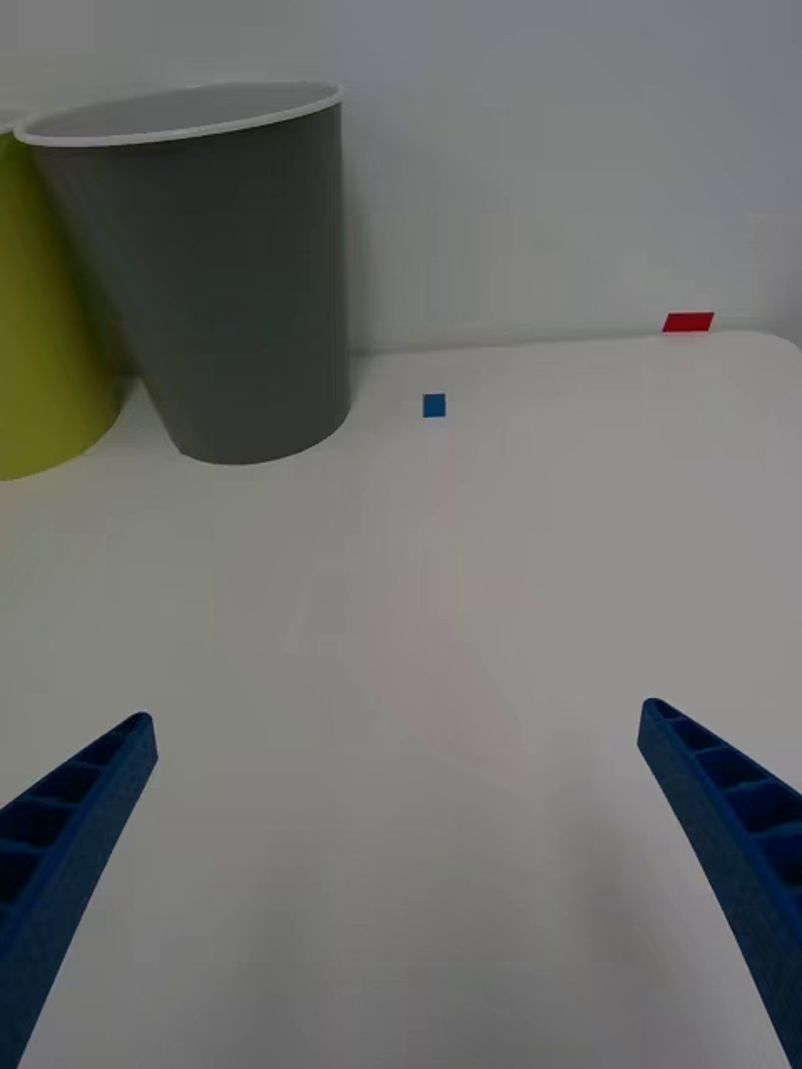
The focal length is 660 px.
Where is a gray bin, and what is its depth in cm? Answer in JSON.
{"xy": [218, 276], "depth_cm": 39.9}
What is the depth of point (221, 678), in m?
0.352
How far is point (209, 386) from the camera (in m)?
0.454
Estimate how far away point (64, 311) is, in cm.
48.3
